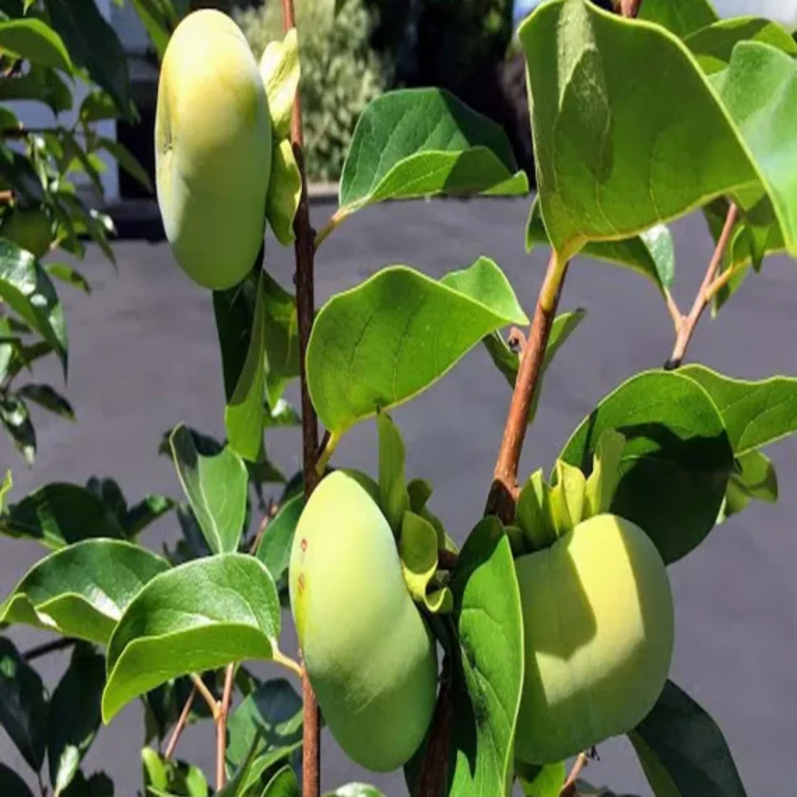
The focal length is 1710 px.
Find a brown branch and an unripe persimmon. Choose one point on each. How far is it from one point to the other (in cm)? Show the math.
Brown branch: at (525, 396), depth ≈ 37.8 cm
Unripe persimmon: at (360, 628), depth ≈ 35.0 cm
Difference across the image ≈ 5.9 cm
Depth difference = 37.8 − 35.0 = 2.8 cm
Total distance = √(difference across the image² + depth difference²) = √(5.9² + 2.8²) = 6.5 cm
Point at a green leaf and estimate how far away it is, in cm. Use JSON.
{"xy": [400, 339], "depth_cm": 36.6}
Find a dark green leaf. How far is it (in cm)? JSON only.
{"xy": [487, 663], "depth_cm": 35.3}
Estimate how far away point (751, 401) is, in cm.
40.2
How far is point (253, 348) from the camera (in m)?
0.435
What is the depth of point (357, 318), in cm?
36.8
